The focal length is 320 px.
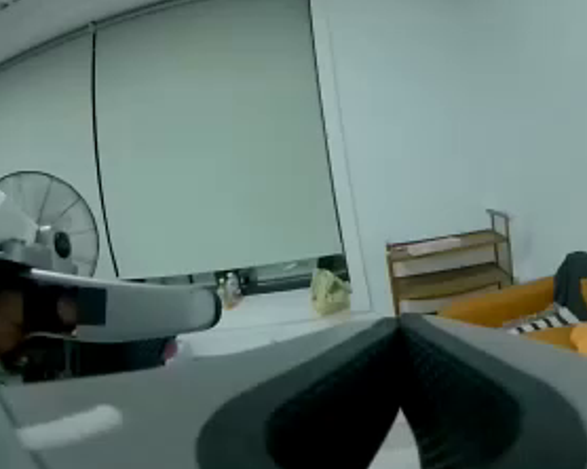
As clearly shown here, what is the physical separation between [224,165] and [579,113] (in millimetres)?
2047

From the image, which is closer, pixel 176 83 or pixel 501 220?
pixel 501 220

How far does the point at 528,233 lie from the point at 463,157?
23.94 inches

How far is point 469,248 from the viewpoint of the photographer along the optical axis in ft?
4.97

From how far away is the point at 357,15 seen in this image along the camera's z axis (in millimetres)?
1653

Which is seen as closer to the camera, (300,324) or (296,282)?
(300,324)

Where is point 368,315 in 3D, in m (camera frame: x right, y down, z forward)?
(0.448, 0.522, 2.012)

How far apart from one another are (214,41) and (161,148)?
0.82 m

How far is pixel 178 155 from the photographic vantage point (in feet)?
7.28

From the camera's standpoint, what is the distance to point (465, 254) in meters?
1.80

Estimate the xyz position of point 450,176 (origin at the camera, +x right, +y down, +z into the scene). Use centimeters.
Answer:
(93.1, -32.7, 173.5)

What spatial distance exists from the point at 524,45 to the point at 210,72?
1.97m

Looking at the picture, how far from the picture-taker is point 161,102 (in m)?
2.17

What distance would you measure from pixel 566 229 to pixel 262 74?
200.9 cm

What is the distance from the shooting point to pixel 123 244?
2.45 metres

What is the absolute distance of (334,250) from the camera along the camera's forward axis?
214.9 centimetres

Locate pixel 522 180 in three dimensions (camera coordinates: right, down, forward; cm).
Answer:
(125.2, -25.4, 144.8)

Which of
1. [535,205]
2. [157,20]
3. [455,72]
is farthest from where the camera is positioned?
[157,20]

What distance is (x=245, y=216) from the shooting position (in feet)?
7.25

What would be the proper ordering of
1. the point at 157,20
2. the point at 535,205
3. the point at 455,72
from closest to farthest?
the point at 535,205
the point at 455,72
the point at 157,20

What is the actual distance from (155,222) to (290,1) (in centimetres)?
180.2

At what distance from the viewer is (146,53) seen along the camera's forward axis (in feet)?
6.97

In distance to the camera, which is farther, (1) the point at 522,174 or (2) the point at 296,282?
(2) the point at 296,282
